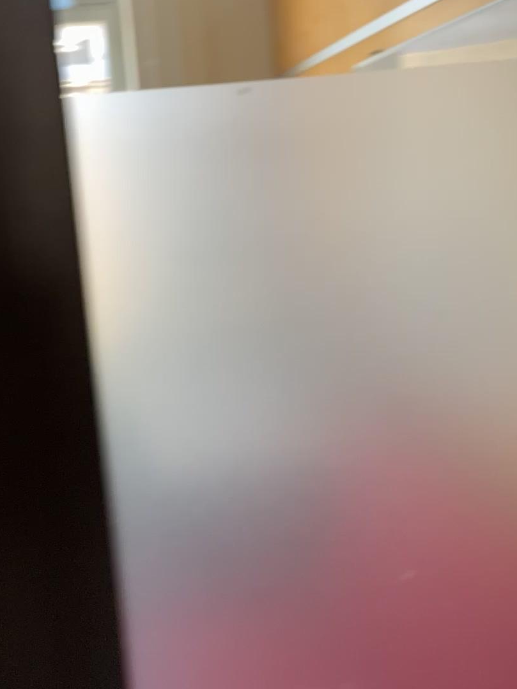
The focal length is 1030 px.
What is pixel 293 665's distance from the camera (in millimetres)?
1196

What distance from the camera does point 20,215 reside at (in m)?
1.05

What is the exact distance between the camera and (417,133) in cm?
115

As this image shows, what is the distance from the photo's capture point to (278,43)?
4523 mm

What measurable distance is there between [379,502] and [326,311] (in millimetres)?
231

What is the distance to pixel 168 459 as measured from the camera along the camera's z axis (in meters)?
1.14

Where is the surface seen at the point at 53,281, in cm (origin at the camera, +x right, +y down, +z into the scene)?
(-21, -6, 106)

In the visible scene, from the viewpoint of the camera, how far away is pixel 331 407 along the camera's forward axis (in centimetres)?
117

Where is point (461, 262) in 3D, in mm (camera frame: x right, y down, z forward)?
(226, -91, 1172)

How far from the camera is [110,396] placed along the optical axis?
1118mm

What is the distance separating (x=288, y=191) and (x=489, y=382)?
32 cm

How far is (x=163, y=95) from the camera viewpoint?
3.61 ft

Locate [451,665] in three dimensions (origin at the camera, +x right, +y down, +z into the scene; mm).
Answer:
(228, 381, 1237)

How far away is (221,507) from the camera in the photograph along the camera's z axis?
3.79 feet
